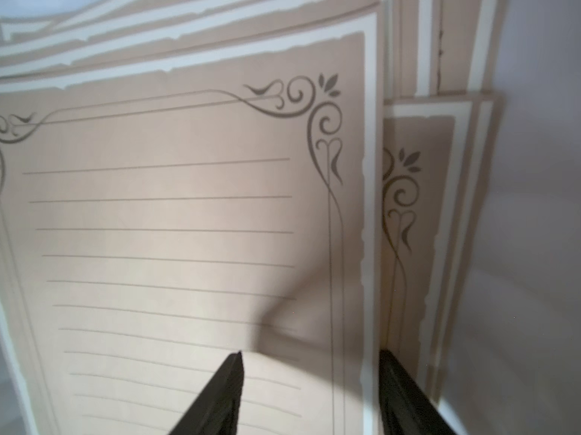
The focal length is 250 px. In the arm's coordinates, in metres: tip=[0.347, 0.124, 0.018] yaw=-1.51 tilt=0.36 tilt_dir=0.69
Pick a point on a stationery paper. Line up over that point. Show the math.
Stationery paper: at (169, 186)
Going straight down, the gripper lands at: (304, 364)
Gap right in the picture ≈ -0.052 m
Gap up in the picture ≈ 0.062 m
Picture right, in the arm's axes = (cos(yaw), sin(yaw)) = (cos(-1.51), sin(-1.51)) = (0.061, -0.998)
Picture up, in the arm's axes = (-sin(yaw), cos(yaw)) = (0.998, 0.061)
Move = gap right · picture right + gap up · picture up = -0.052 · (0.061, -0.998) + 0.062 · (0.998, 0.061) = (0.059, 0.056) m
Goal = tip + move = (0.347, 0.124) + (0.059, 0.056) = (0.406, 0.180) m
Length of the move = √(0.059² + 0.056²) = 0.081 m
Lined up before the move (within 0.02 m)? 0.081 ≥ 0.02, so no
